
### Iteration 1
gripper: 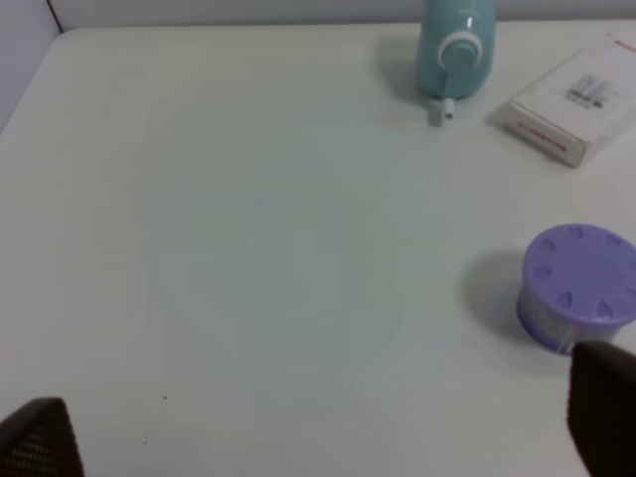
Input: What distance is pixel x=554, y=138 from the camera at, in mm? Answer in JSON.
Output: {"value_mm": 493}
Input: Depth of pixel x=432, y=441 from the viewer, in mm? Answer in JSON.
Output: {"value_mm": 347}
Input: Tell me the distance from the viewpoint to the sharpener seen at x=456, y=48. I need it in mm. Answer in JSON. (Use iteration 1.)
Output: {"value_mm": 497}
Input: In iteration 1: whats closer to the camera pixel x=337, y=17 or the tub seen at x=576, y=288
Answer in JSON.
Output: {"value": "tub seen at x=576, y=288"}

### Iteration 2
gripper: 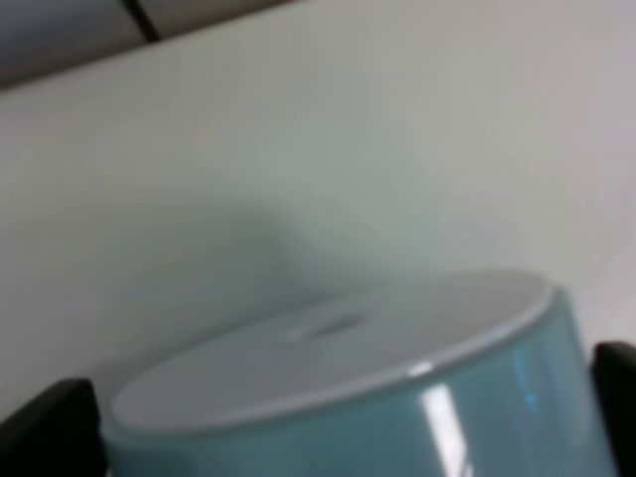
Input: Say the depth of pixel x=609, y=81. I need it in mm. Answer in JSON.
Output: {"value_mm": 140}

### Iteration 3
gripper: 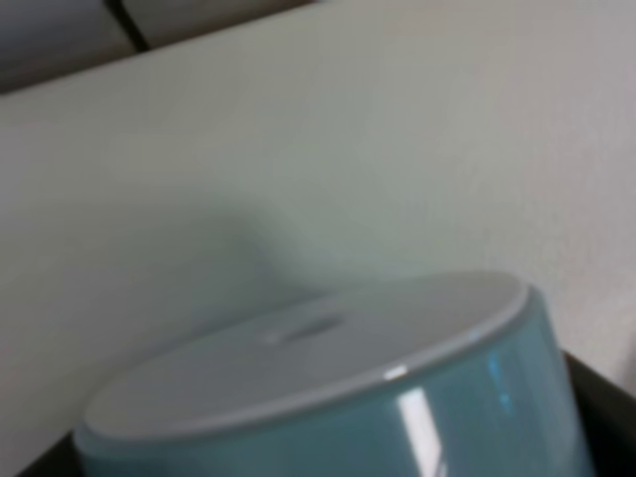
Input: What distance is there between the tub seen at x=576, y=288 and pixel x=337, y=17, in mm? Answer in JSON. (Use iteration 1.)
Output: {"value_mm": 415}
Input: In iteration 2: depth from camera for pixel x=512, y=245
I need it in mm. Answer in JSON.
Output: {"value_mm": 137}
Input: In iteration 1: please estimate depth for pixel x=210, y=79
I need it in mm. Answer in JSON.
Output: {"value_mm": 575}
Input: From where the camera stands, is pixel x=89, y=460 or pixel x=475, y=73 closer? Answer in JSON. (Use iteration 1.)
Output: {"value": "pixel x=89, y=460"}
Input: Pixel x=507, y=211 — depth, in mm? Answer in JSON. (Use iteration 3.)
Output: {"value_mm": 140}
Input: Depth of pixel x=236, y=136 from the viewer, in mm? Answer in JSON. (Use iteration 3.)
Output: {"value_mm": 131}
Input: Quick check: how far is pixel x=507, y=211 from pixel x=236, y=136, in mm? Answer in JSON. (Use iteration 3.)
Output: {"value_mm": 64}
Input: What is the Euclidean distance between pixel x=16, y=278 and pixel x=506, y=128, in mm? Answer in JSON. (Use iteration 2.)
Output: {"value_mm": 110}
